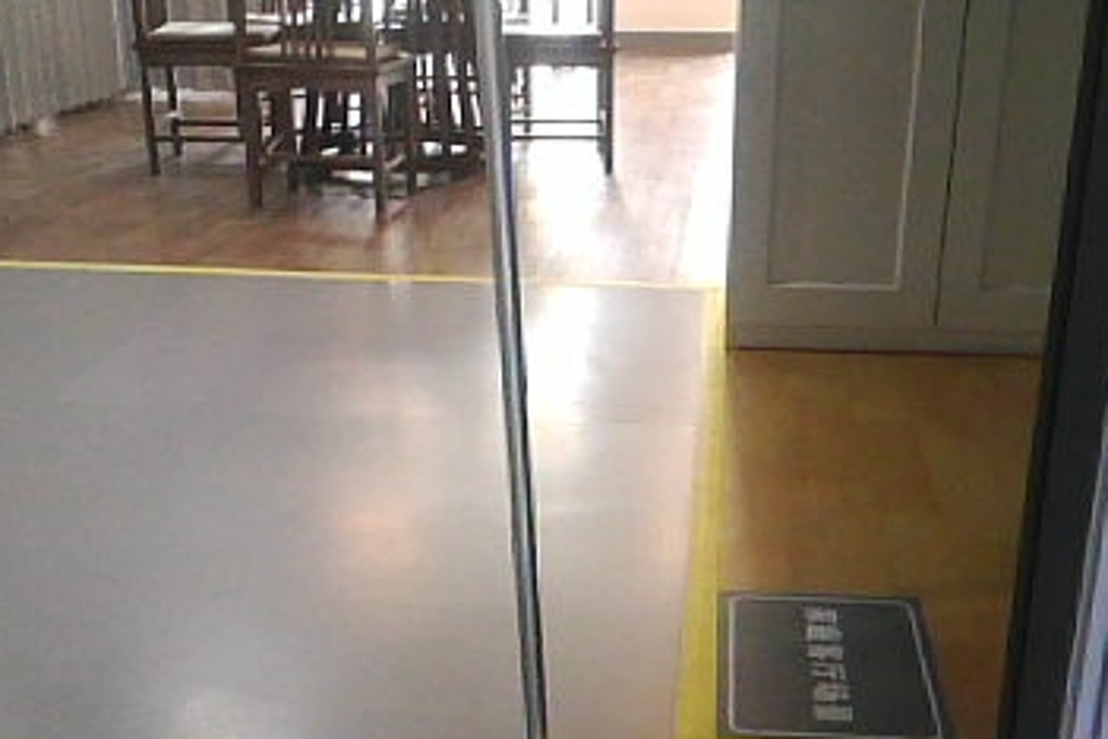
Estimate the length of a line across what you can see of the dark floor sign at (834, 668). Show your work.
True span ≈ 29.2 cm
Opposite edges: (722, 665), (934, 672)
Span in the image = √((934 - 722)² + (672 - 665)²) = 212 px
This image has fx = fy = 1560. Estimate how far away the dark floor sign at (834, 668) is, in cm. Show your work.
Distance = focal length × true span / span in the image = 1560 × 29.2 / 212 = 214.9 cm
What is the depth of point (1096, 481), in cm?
90.7
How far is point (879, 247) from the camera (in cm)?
370.8
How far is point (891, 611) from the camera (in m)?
2.34
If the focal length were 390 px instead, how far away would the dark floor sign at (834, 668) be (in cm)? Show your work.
Distance = focal length × true span / span in the image = 390 × 29.2 / 212 = 53.7 cm
